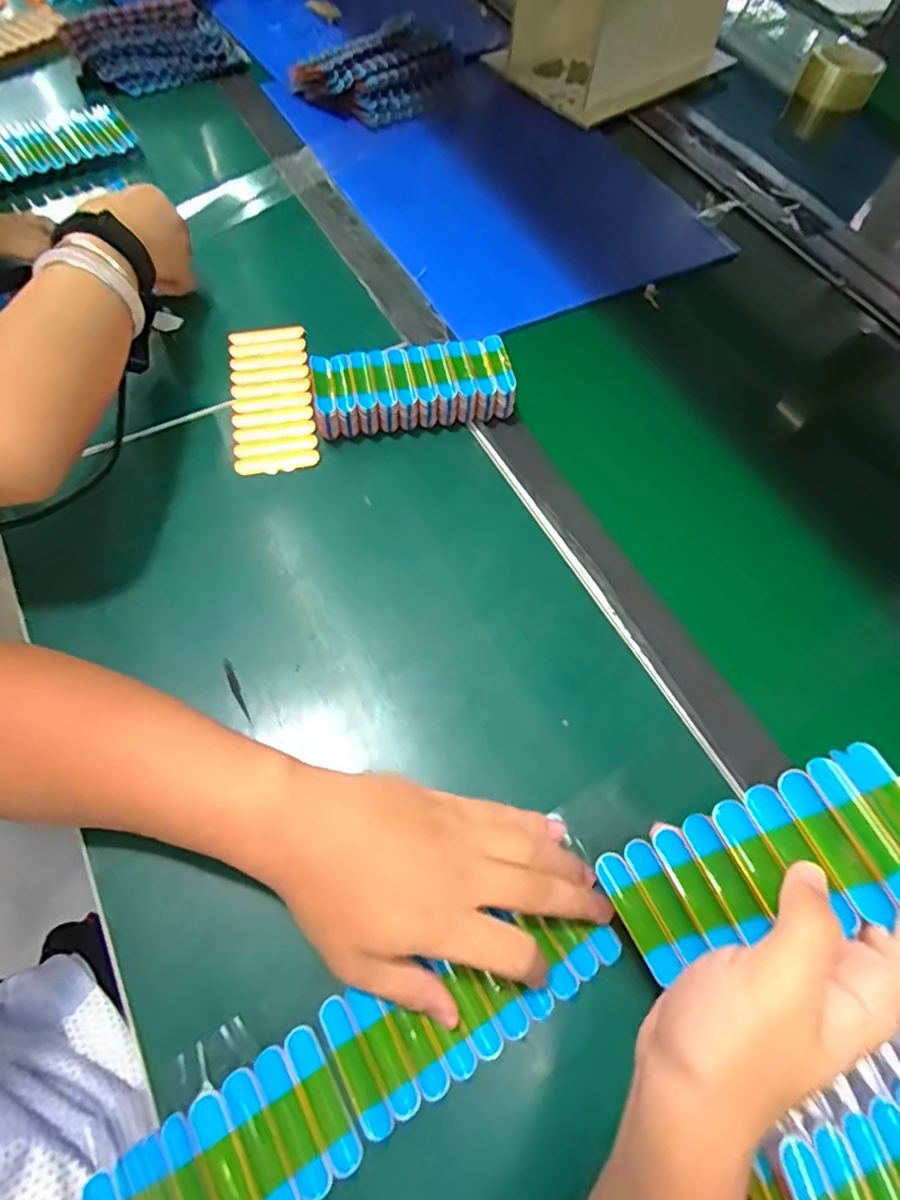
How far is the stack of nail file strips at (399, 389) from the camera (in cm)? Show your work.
Edges: (312, 399), (515, 377)
Real span: about 16.3 cm
Apparent span = sqrt((515 - 312)^2 + (399 - 377)^2) = 204 px
Focal length: about 600 px
Distance = focal length * real span / apparent span = 600 * 16.3 / 204 = 47.9 cm
